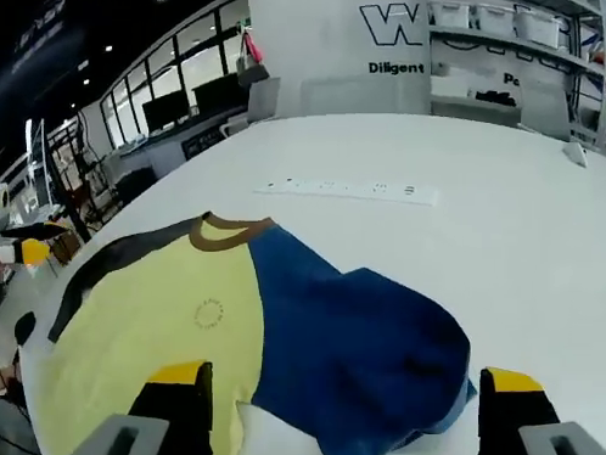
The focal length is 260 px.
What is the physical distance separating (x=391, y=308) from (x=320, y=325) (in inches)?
2.23

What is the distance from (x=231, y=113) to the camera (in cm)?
227.6

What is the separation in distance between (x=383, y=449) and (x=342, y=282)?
139 millimetres

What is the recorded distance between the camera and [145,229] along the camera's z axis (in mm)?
434

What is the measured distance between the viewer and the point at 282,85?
236.8 centimetres

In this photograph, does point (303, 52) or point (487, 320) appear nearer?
point (487, 320)

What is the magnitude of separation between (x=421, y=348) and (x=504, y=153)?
1.678ft

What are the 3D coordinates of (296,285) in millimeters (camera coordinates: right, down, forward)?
(-7, 52, 230)

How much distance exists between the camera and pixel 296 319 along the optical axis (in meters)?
0.199

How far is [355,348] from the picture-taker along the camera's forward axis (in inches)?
6.42

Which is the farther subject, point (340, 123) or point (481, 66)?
point (481, 66)

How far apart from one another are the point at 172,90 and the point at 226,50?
1.376 m

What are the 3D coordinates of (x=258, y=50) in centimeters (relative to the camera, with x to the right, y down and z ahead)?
(-51.3, -178.0, 211.3)

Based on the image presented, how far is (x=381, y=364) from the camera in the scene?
0.146 m

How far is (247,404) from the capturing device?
0.147 meters

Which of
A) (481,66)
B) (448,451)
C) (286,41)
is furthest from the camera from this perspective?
(286,41)

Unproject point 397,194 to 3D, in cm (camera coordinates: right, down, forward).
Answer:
(12.8, -4.8, 33.4)

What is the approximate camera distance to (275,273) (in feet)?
0.818

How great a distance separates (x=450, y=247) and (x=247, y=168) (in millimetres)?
447

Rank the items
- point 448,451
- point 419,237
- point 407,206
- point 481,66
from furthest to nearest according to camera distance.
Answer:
point 481,66 → point 407,206 → point 419,237 → point 448,451

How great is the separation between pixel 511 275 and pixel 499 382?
0.551ft

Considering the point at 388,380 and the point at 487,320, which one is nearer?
the point at 388,380

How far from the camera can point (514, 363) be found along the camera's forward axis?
0.117 m
